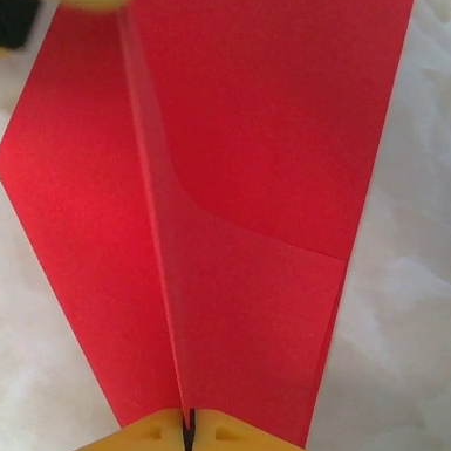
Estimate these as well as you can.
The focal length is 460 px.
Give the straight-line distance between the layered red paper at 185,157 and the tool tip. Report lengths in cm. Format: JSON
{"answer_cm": 7.0}

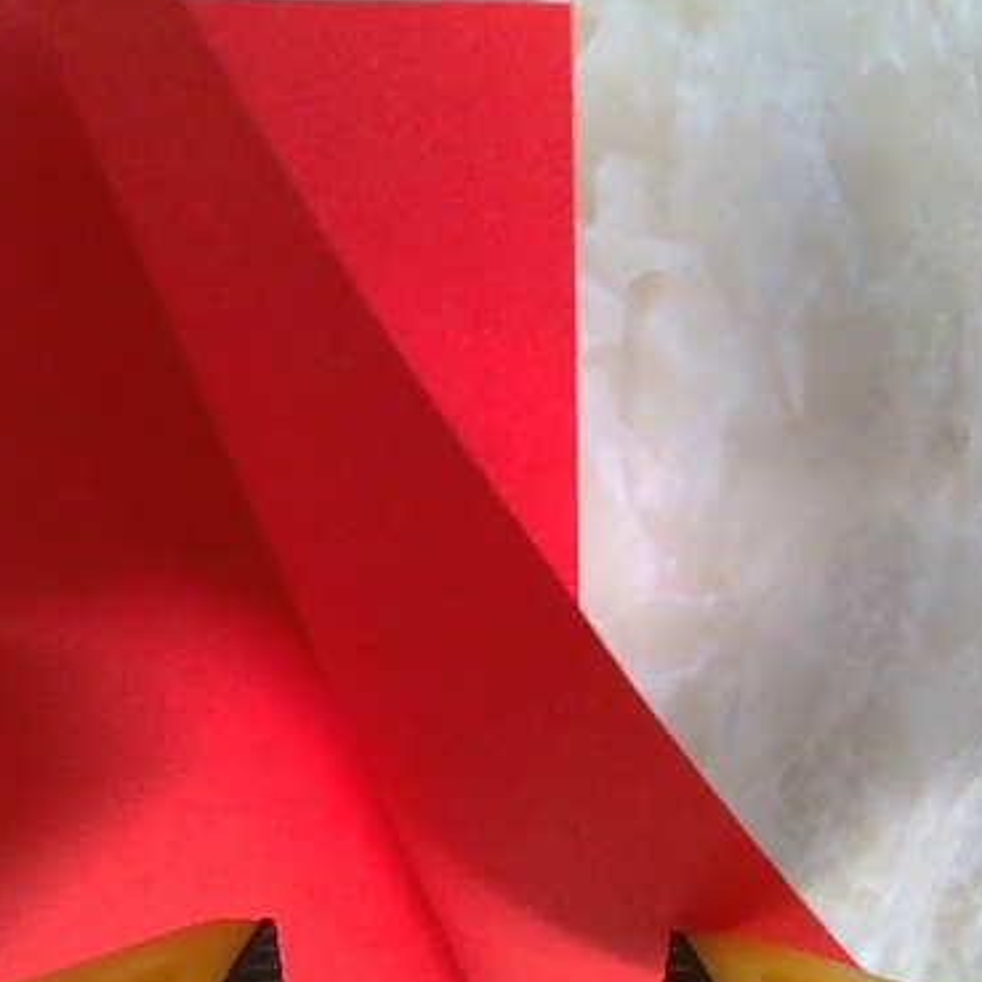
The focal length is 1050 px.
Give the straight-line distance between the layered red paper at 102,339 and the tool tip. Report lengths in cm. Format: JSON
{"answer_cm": 6.7}

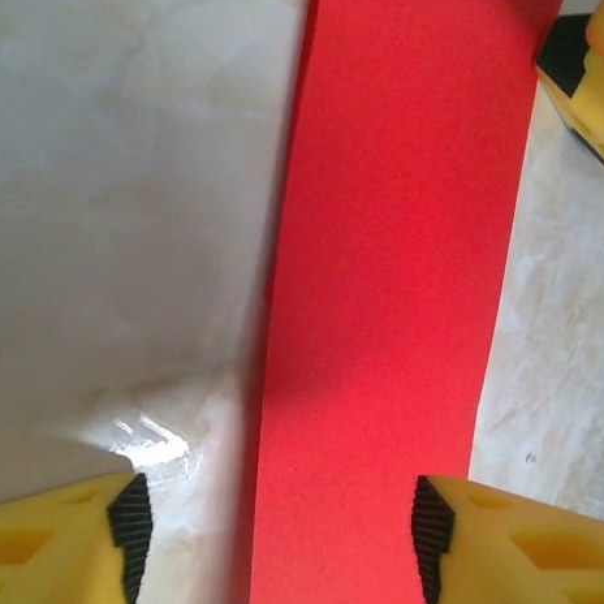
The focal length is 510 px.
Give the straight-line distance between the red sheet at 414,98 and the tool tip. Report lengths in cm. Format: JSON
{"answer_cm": 9.2}

